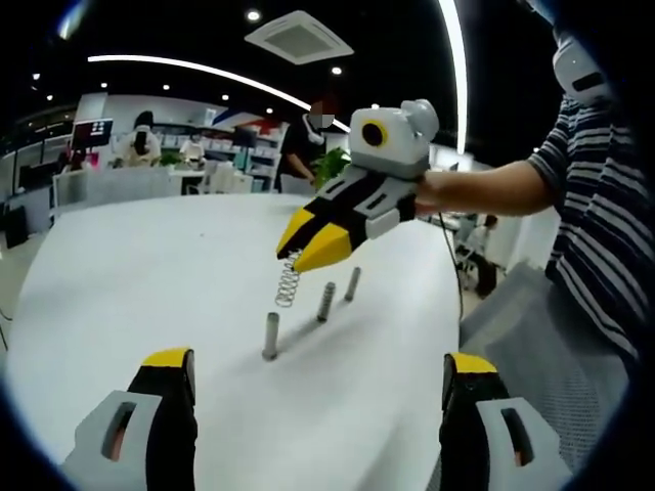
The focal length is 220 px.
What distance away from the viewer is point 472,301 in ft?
7.291

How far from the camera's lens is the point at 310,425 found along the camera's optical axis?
14.4 centimetres

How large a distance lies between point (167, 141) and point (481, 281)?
21.007 ft

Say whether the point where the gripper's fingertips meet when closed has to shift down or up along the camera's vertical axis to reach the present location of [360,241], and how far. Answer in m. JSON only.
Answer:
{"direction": "up", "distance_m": 0.069}

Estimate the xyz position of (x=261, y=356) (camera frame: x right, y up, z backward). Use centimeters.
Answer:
(-6.8, -11.1, -20.9)

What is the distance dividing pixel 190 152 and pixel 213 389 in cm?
390.3

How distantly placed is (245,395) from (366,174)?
0.813 feet

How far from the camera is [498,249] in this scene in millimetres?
3528

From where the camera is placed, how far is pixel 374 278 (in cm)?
45.8

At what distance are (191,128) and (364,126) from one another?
16.903 ft

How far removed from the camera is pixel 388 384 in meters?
0.201

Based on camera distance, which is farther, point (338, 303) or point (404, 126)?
point (338, 303)

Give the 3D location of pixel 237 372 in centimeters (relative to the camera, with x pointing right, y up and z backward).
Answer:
(-8.6, -11.8, -17.9)

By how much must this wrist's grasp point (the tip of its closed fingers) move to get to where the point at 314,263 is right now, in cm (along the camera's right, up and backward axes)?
(-1.1, 5.1, -5.4)

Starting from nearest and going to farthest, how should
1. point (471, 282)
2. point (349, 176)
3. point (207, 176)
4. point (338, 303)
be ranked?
point (349, 176) → point (338, 303) → point (207, 176) → point (471, 282)

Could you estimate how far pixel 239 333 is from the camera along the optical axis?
232mm

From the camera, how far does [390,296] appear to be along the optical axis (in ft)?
1.307

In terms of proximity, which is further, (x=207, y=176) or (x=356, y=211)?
(x=207, y=176)

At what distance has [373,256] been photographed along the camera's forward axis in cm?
60.1

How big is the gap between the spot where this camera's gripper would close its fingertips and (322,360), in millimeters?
123

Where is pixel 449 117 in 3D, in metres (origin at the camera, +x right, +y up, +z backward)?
(2.418, 2.647, -3.055)

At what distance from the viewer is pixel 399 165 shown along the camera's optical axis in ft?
0.592

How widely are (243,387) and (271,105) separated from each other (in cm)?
591.2

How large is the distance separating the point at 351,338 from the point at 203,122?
210.35 inches

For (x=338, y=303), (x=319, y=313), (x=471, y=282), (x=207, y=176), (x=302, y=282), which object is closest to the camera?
(x=319, y=313)

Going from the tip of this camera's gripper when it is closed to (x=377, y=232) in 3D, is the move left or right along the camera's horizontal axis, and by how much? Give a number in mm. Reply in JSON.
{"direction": "right", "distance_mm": 41}

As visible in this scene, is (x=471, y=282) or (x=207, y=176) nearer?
(x=207, y=176)
